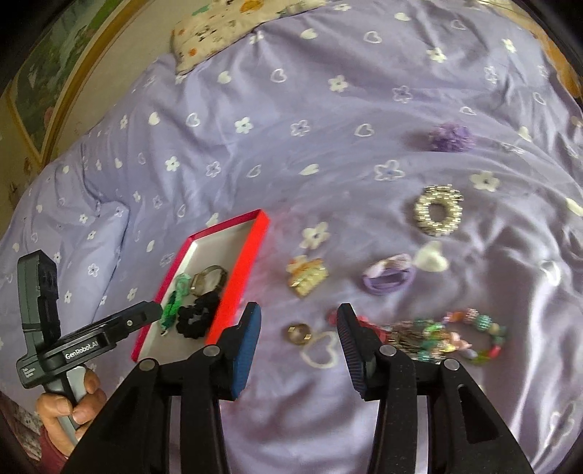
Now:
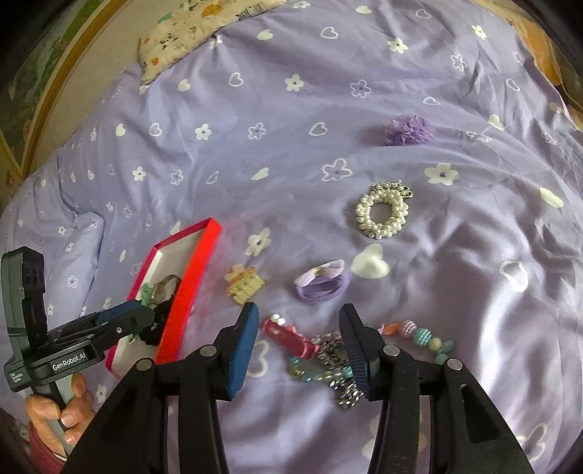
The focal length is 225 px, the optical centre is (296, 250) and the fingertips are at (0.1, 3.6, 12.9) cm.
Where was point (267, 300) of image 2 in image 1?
[332, 292]
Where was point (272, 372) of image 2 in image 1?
[342, 363]
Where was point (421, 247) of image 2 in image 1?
[473, 245]
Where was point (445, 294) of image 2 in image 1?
[497, 287]
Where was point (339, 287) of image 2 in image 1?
[405, 279]
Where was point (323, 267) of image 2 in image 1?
[391, 260]
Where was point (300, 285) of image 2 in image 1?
[369, 277]
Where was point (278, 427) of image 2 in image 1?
[352, 417]
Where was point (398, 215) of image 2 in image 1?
[453, 216]
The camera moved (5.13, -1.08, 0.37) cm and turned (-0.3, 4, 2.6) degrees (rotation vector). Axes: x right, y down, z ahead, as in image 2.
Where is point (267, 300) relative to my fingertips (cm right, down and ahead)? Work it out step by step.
Same point in image 1: (332, 292)
Lens distortion: small
Without the rotation = (332, 292) rotated by (0.3, -4, -2.6) degrees = (318, 289)
Shift in x = 318 − 267 = 51 px
Pixels from centre = 318 − 296 = 22 px
Depth = (focal length × move right − pixels from centre × move ahead) ÷ shift = (225 × 5.13 − 22 × 0.37) ÷ 51 = (1154.25 − 8.14) ÷ 51 = 1146.11 ÷ 51 = 22.5 cm
Right of the camera ≈ -2.9 cm
Down from the camera ≈ 5.2 cm
From the fingertips = (right, down, depth) − fingertips = (-2.9, 5.2, 22.5) − (0.1, 3.6, 12.9) = (-3.0, 1.6, 9.6) cm
Between the fingers? no
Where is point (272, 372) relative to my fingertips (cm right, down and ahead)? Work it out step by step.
Same point in image 1: (342, 363)
Lens distortion: too large to triangulate
Estimated depth ≈ 16.8 cm
Right of the camera ≈ -2.0 cm
Down from the camera ≈ 10.3 cm
From the fingertips = (right, down, depth) − fingertips = (-2.0, 10.3, 16.8) − (0.1, 3.6, 12.9) = (-2.1, 6.7, 3.9) cm
Between the fingers? no
